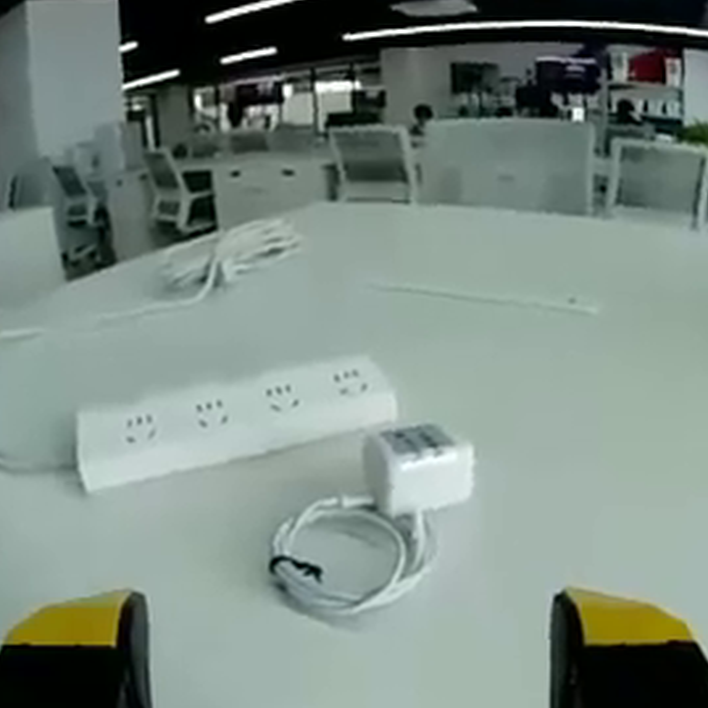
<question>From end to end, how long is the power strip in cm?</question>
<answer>19.9</answer>
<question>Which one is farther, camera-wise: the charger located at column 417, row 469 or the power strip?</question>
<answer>power strip</answer>
